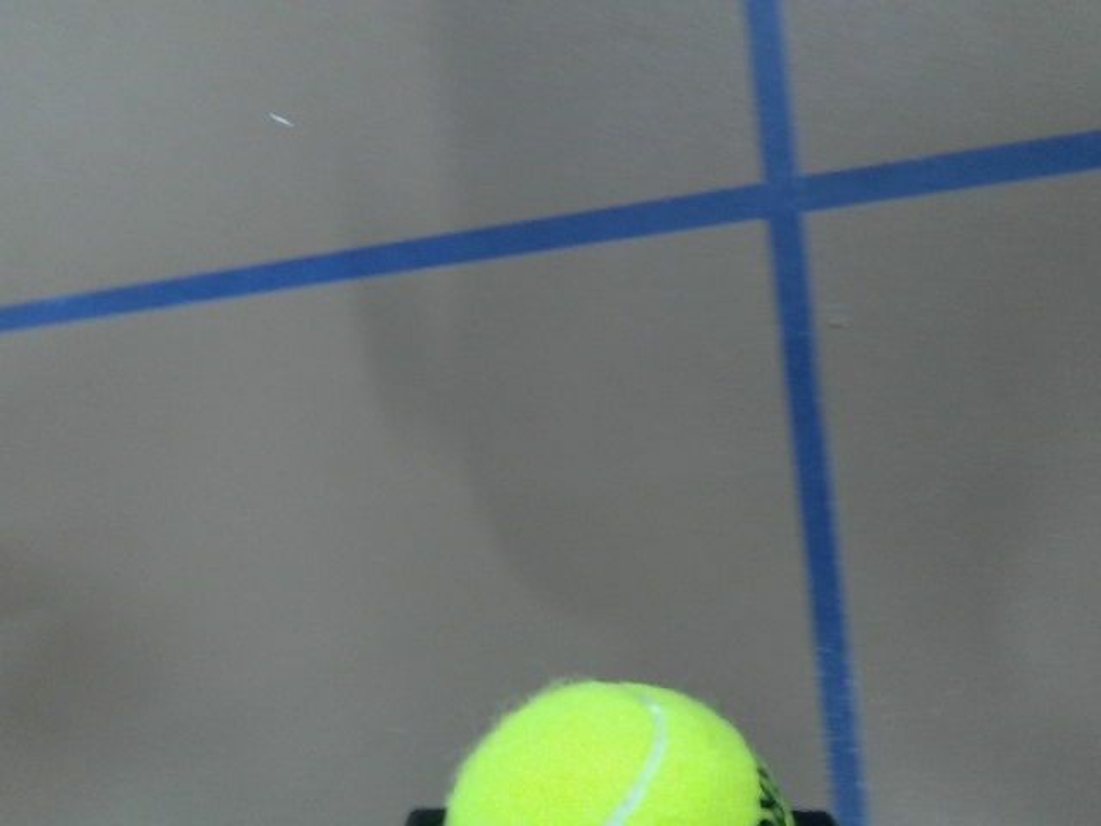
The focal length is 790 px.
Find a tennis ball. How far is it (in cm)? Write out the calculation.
Pixel: (590, 752)
Endpoints: (470, 753), (754, 753)
Size in the image = 754 - 470 = 284 px
Real size ~ 5.2 cm
Distance from the camera = focal length * real size / size in the image = 790 * 5.2 / 284 = 14.5 cm
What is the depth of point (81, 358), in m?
0.328
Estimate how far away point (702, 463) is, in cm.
27.6
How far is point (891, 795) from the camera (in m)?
0.271
